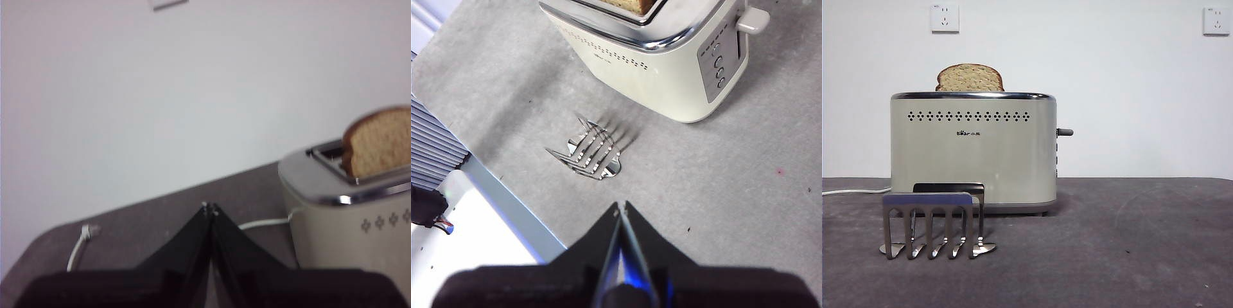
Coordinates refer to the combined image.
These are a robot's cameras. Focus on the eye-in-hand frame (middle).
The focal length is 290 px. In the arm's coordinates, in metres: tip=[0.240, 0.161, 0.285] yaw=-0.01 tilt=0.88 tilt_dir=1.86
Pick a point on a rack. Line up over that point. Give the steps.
Rack: pixel (591, 152)
Where the gripper would land: (693, 271)
Offset right in the image ≈ -0.147 m
Offset up in the image ≈ 0.182 m
Image right, in the arm's axes = (cos(yaw), sin(yaw)) = (cos(-0.01), sin(-0.01)) = (1.000, -0.010)
Image up, in the arm's axes = (-sin(yaw), cos(yaw)) = (0.010, 1.000)
Move = offset right × image right + offset up × image up = -0.147 × (1.000, -0.010) + 0.182 × (0.010, 1.000) = (-0.145, 0.183) m
Goal = tip + move = (0.240, 0.161) + (-0.145, 0.183) = (0.095, 0.344) m
Length of the move = √((-0.145)² + 0.183²) = 0.233 m
Lined up already (within 0.02 m)? 0.233 ≥ 0.02, so no
